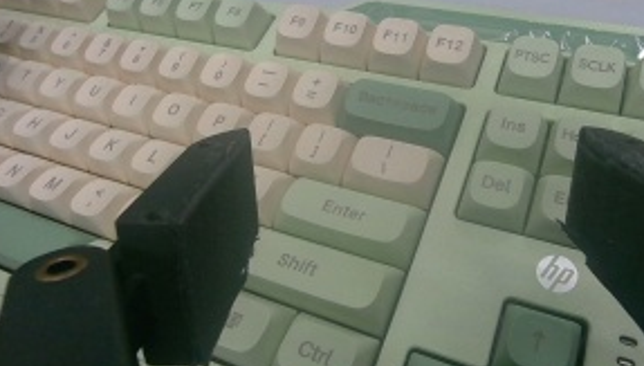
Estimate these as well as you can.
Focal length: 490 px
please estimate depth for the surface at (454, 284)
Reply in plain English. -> 0.124 meters.
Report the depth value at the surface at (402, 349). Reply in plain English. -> About 0.120 meters.
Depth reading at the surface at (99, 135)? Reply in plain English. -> 0.177 meters.
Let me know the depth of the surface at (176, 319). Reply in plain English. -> 0.073 meters.
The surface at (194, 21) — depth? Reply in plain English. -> 0.193 meters or so.
